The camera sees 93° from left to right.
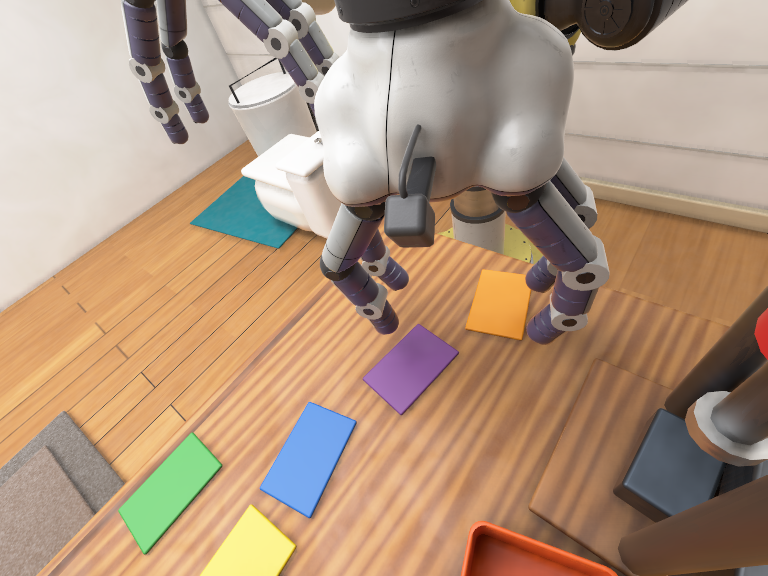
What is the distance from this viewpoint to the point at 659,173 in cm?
137.3

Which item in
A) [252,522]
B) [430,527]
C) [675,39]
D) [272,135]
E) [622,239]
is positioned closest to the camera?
[430,527]

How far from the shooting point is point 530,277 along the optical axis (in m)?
0.35

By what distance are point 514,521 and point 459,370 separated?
0.441 feet

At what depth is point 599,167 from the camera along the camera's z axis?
149.2cm

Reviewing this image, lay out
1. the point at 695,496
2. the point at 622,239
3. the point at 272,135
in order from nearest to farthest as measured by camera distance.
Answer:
the point at 695,496 → the point at 622,239 → the point at 272,135

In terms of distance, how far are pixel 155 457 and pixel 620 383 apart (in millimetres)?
464

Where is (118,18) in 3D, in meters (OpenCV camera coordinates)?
(-1.442, -1.464, 1.967)

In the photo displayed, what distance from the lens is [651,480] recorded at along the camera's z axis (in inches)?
9.68

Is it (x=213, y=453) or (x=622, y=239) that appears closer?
(x=213, y=453)

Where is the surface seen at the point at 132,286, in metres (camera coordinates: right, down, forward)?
(-1.320, -0.008, 1.901)

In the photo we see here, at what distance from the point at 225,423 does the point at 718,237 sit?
170.1 cm

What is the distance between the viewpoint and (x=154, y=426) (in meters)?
1.33

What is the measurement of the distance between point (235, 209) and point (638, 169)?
200.5 cm

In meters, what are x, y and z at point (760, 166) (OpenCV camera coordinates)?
(1.227, -0.396, 1.180)

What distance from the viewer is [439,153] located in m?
0.18

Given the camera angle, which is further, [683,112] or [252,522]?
[683,112]

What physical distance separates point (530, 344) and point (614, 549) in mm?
174

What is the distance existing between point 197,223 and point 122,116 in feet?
2.52

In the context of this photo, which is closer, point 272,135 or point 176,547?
point 176,547

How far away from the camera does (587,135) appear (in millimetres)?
1431

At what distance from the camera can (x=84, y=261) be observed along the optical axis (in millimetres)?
2165

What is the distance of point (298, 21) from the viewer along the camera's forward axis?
0.41m
